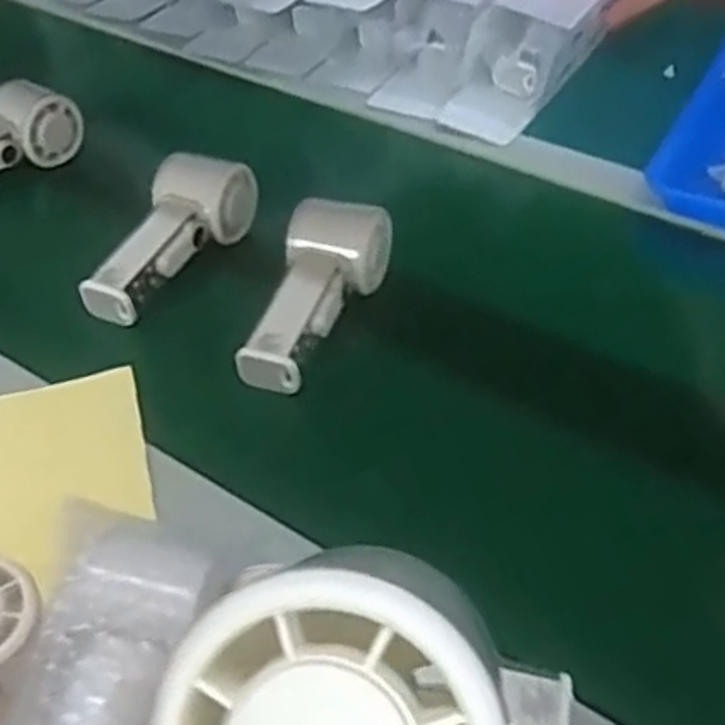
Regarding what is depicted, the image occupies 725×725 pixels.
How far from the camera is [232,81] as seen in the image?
3.093 ft

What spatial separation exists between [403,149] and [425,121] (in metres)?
0.083

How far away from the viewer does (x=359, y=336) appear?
0.698 metres

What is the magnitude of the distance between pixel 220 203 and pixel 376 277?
0.419ft

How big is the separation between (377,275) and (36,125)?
1.052 ft

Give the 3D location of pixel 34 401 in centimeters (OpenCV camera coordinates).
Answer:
(-19.8, 2.4, 56.6)

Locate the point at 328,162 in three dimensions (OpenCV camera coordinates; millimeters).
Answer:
(-36, -192, 946)

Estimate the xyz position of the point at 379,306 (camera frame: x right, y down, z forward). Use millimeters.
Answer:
(10, -39, 686)

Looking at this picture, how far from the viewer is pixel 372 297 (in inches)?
26.92

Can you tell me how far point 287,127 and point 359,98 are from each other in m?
0.085

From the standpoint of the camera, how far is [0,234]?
31.78 inches

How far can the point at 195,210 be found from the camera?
2.217 feet

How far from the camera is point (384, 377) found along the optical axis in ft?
2.354

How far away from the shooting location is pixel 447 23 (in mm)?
874

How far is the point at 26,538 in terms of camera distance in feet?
1.637

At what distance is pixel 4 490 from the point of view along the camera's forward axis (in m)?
0.520
